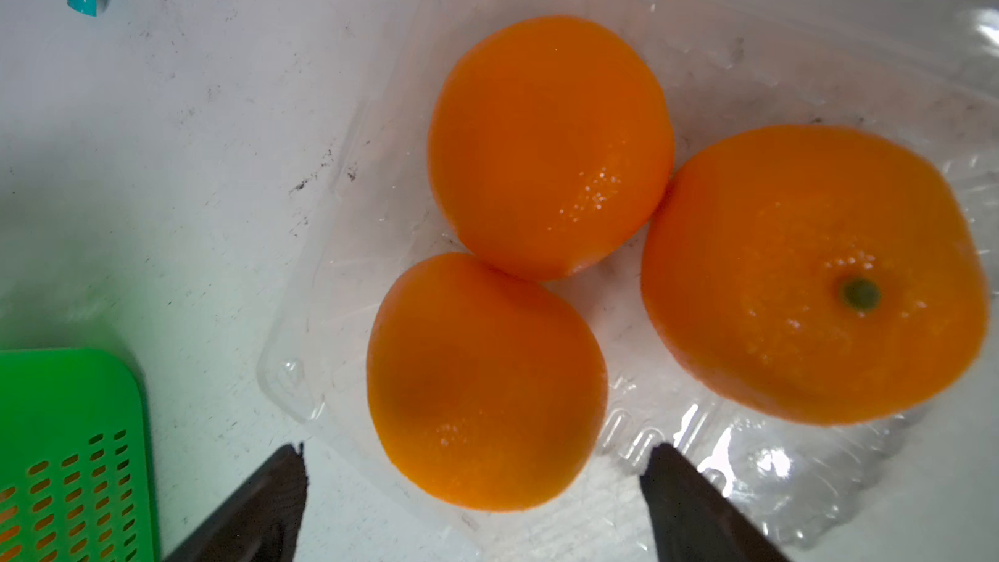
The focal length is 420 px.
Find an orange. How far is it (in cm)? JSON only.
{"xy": [550, 129], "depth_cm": 11.0}
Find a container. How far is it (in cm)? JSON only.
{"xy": [781, 21], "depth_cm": 14.2}
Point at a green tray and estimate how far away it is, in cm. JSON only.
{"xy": [16, 432], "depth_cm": 17.4}
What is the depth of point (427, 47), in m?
0.181
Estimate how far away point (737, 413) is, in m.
0.149
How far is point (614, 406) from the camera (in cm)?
16.2
